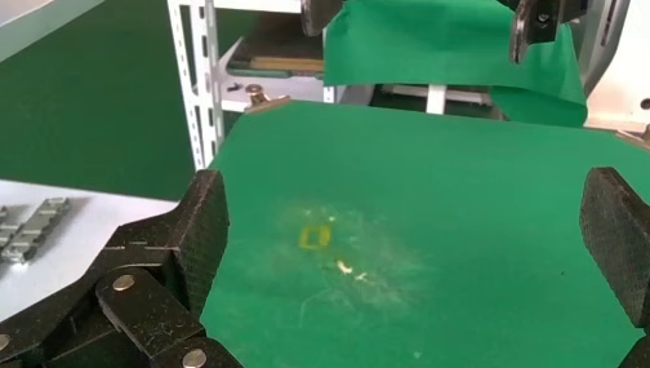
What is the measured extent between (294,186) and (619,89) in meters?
1.87

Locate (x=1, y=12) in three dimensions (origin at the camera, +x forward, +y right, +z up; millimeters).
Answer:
(415, -234, 125)

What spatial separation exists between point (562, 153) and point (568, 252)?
204 millimetres

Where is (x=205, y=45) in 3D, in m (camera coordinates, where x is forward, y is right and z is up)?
(0.673, -0.142, 0.166)

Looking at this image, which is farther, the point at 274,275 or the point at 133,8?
the point at 133,8

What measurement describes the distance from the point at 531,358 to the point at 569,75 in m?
1.02

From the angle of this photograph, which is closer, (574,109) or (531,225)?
(531,225)

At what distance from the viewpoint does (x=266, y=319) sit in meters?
0.52

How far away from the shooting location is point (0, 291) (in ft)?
2.31

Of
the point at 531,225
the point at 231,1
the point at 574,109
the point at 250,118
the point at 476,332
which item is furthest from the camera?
the point at 231,1

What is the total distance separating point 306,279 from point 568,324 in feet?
0.82

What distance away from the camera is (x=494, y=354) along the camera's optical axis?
48.9 centimetres

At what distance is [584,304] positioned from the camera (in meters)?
0.53

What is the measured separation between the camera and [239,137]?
75.7 cm

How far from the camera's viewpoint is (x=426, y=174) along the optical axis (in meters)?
0.70

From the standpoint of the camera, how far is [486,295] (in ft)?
1.78

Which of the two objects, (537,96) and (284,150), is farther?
(537,96)

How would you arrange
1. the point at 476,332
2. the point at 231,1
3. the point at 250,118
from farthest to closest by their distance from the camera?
the point at 231,1 > the point at 250,118 > the point at 476,332

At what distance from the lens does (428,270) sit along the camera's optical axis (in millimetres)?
568

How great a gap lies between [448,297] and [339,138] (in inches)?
11.76

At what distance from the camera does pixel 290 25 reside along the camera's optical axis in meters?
2.21

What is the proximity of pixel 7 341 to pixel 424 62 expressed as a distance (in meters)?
1.42

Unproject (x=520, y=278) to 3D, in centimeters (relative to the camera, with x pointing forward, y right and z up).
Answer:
(56.1, 19.8, -9.5)
